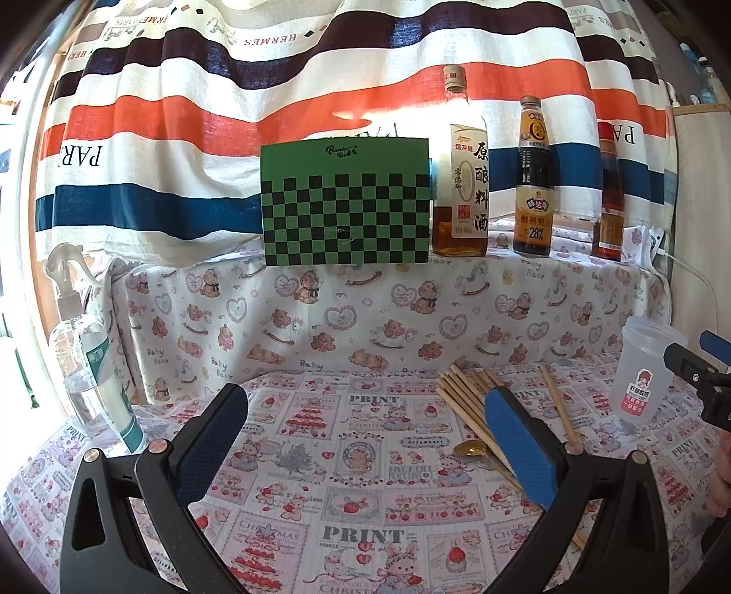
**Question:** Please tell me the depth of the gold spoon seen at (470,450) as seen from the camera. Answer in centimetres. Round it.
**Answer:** 21 centimetres

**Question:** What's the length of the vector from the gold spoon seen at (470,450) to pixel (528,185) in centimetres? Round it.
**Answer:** 33 centimetres

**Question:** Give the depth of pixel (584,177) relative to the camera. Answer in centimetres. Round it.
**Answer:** 26 centimetres

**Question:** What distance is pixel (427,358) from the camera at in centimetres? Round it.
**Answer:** 34 centimetres

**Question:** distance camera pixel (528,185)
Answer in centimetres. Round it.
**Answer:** 31 centimetres

